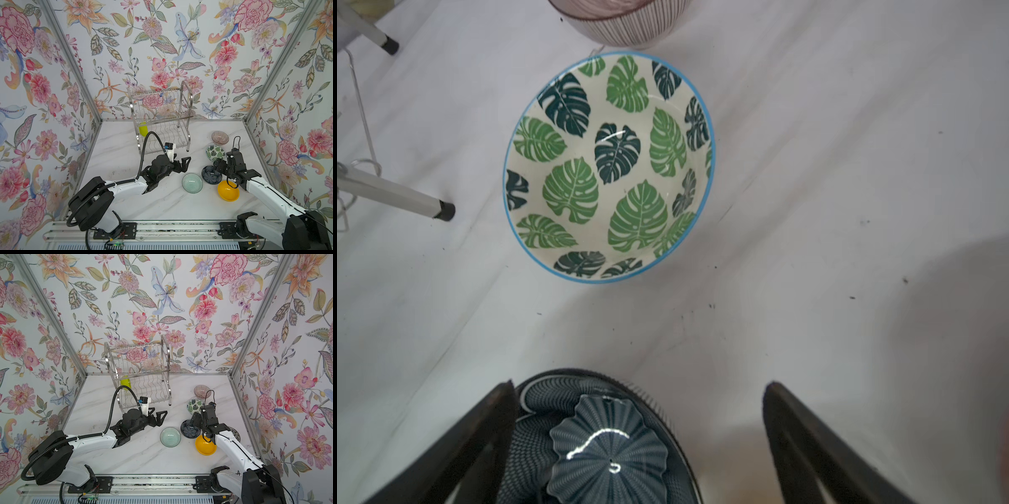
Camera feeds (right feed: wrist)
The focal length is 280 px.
Operator: Should the hand be moved left or right to match up with the navy bowl near column 605, row 445? Tell me briefly.
Robot: Left, that's it.
Operator: For alignment with the ribbed bowl near column 622, row 21, how should the TCP move sideways and vertically in the tool frame in cm? Tell me briefly.
Robot: Roughly 0.5 cm left and 11.9 cm up.
Operator: Gripper-frame vertical error to the navy bowl near column 605, row 445 in cm? Tell me briefly.
Robot: Target offset 9.3 cm down.
Operator: How far ahead of the fingertips, along the approach axis, is the ribbed bowl near column 622, row 21 in cm? Tell me briefly.
Robot: Roughly 13.7 cm ahead of the tips.
